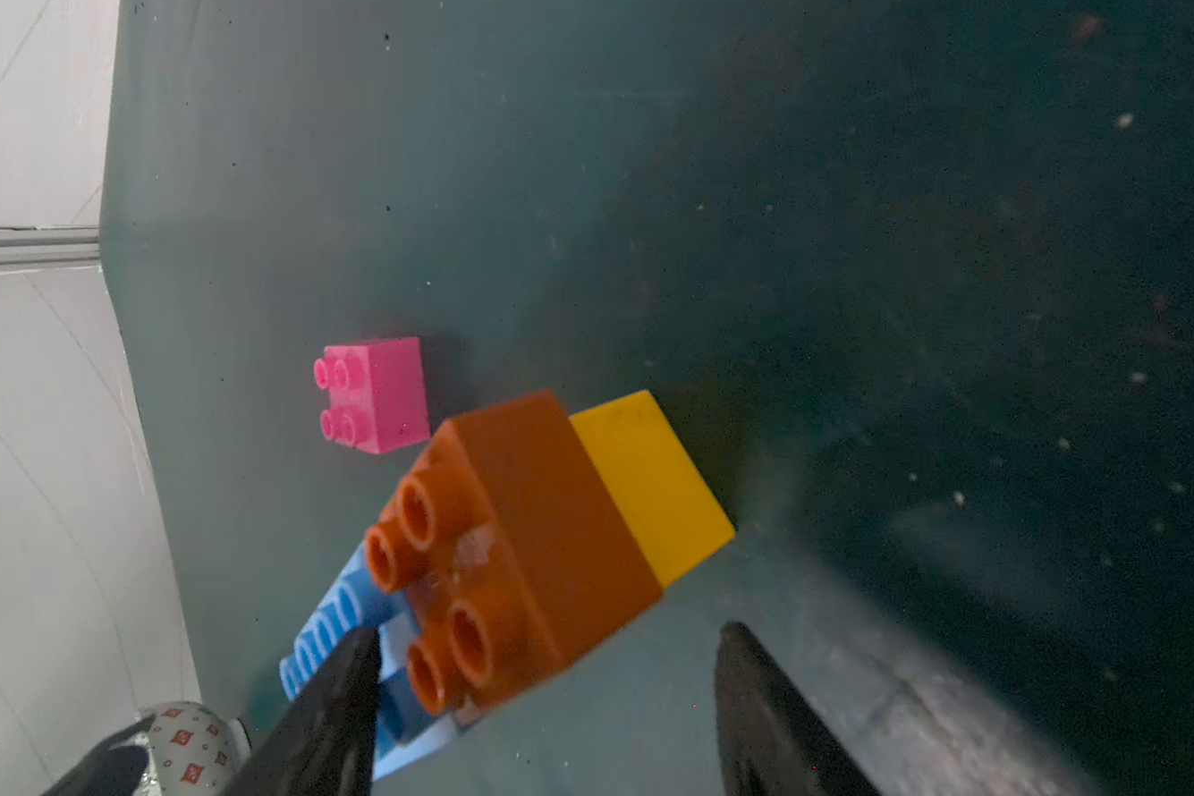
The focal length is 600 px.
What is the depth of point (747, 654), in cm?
8.5
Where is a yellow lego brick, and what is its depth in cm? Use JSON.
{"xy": [669, 507], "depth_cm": 11.2}
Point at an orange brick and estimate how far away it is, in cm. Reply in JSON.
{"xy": [502, 541], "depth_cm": 7.9}
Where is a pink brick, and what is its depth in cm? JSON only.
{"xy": [370, 373], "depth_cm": 18.7}
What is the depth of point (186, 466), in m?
0.482
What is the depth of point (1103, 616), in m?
0.078
